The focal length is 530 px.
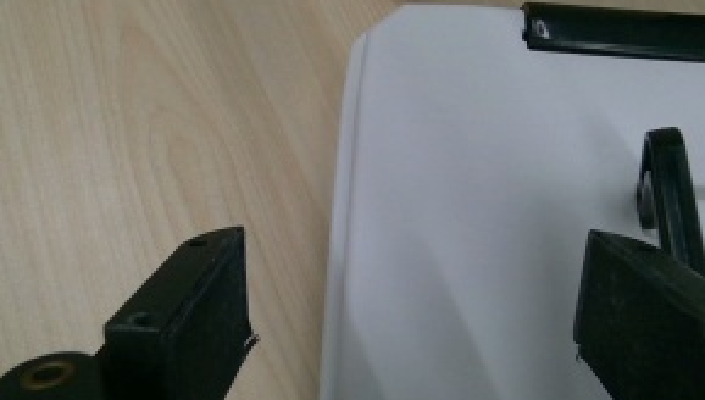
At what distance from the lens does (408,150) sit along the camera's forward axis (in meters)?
0.157

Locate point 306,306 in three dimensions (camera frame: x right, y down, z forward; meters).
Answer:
(-0.015, 0.034, 0.166)

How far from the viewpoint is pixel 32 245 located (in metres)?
0.172

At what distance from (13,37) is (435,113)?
0.160 m

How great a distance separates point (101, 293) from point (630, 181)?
165 millimetres

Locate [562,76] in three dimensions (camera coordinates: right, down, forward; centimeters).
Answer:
(6.6, -3.8, 16.6)

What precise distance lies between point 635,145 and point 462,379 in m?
0.088

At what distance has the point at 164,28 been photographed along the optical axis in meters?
0.204

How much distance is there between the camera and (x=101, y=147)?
18.5 centimetres

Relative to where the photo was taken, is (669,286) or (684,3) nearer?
(669,286)

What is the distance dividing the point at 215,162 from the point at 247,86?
0.104 ft

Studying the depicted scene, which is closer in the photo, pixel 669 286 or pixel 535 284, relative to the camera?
pixel 669 286

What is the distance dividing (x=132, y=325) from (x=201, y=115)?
0.134m

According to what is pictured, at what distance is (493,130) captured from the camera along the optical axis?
0.522 feet

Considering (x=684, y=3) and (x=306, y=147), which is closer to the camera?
(x=306, y=147)

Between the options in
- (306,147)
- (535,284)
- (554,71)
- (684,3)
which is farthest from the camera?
(684,3)

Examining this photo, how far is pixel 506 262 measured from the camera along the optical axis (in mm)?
145

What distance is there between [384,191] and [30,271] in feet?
0.380

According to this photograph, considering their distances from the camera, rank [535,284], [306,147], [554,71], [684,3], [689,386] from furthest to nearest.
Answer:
[684,3], [306,147], [554,71], [535,284], [689,386]

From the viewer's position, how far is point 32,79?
195mm

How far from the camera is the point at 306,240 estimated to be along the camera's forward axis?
0.572ft

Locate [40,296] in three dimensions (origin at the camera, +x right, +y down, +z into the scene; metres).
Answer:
(-0.098, 0.030, 0.166)

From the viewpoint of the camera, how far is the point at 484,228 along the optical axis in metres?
0.148
